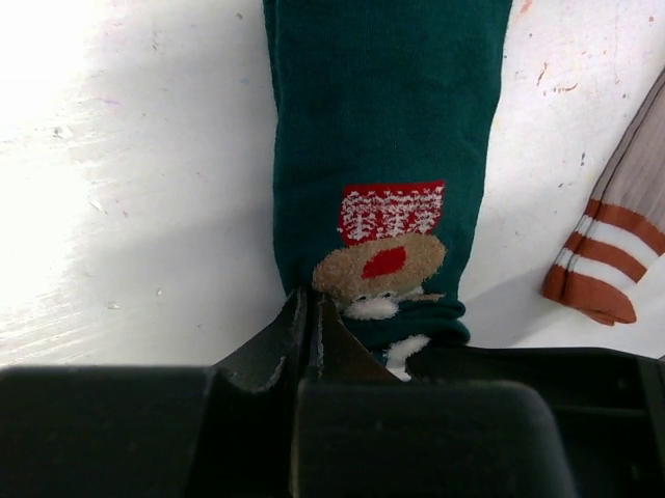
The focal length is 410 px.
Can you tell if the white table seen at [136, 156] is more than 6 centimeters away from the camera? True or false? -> True.
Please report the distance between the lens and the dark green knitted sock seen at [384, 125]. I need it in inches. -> Around 4.9 inches.
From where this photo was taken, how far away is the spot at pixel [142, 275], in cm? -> Around 13.1 centimeters.
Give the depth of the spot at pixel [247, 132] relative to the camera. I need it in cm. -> Around 12.7 centimeters.
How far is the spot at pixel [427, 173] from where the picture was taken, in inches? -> Around 5.4 inches.
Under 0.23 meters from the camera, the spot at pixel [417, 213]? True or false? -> True.
